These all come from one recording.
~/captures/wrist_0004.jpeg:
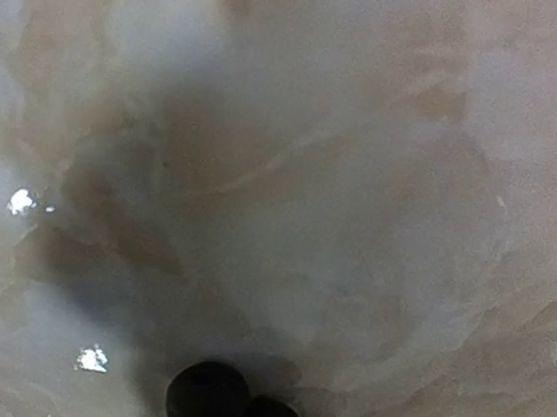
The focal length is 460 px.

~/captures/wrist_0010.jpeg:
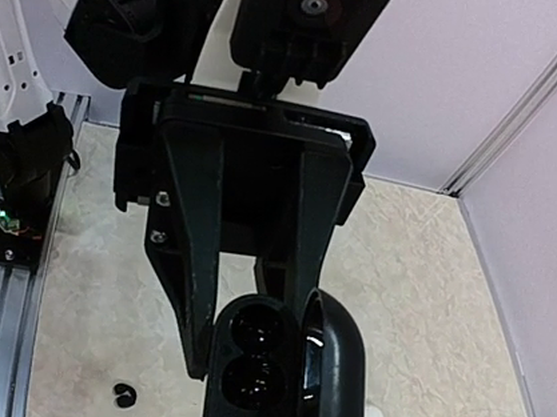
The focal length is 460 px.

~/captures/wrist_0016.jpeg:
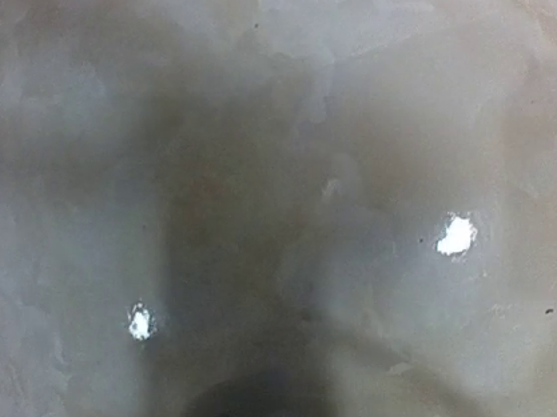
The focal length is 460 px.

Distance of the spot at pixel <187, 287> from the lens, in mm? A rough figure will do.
107
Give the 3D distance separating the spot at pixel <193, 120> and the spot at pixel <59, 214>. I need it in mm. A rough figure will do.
45
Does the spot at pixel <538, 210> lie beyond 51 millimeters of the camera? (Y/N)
Y
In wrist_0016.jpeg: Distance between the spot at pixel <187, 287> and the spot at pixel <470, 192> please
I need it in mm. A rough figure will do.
70
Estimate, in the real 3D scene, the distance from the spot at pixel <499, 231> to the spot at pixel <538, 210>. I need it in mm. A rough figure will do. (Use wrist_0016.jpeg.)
12
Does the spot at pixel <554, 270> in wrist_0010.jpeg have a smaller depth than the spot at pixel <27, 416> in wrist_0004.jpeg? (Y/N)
N
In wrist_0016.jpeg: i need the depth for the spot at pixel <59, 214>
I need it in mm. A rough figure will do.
115
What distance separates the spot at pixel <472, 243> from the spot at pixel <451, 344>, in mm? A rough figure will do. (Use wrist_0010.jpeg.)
245
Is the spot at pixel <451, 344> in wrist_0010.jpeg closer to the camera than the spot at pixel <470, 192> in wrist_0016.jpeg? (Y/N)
N
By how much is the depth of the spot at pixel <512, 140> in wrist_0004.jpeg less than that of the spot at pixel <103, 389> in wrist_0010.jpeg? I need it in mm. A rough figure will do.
366
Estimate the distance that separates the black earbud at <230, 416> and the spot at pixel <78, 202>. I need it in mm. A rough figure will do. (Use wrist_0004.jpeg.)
47
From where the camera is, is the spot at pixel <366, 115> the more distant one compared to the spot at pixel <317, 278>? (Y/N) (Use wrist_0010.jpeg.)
Y
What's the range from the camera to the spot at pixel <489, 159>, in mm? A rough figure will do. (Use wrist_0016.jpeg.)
98
